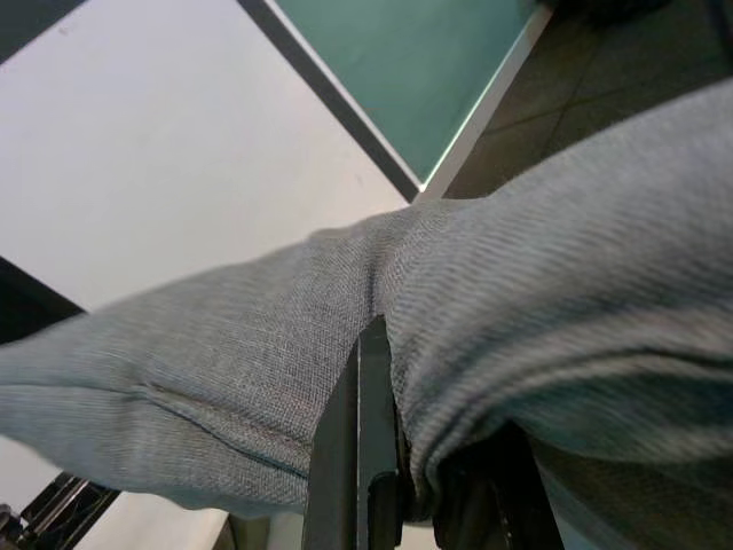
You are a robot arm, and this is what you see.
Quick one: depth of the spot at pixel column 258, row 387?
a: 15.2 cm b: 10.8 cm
b

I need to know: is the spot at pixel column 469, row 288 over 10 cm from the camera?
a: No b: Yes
a

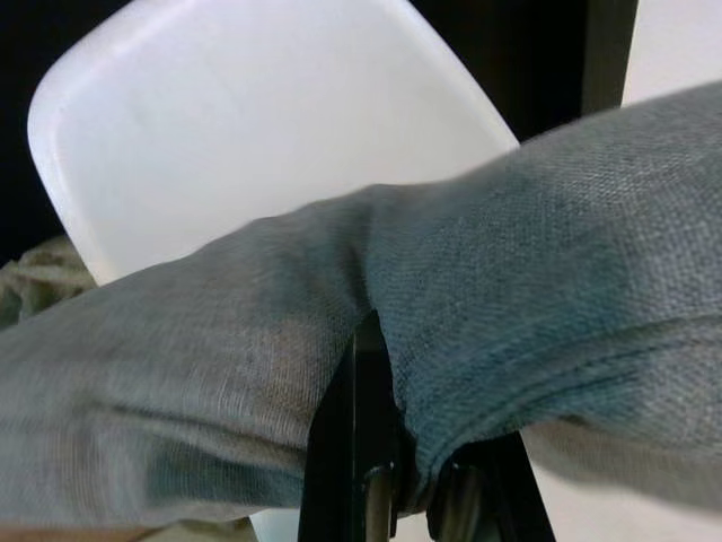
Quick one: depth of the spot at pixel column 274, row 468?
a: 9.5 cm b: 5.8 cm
a

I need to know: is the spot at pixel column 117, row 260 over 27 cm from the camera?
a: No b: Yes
b

